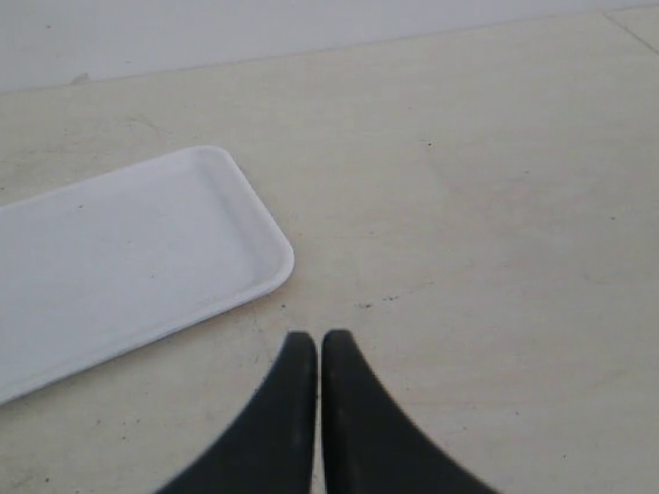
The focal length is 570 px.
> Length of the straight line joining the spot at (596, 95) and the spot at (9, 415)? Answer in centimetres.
49.6cm
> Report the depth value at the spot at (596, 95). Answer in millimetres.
501mm
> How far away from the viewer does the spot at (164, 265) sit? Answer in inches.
15.3in
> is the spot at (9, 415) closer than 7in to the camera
Nope
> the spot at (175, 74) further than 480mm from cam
Yep
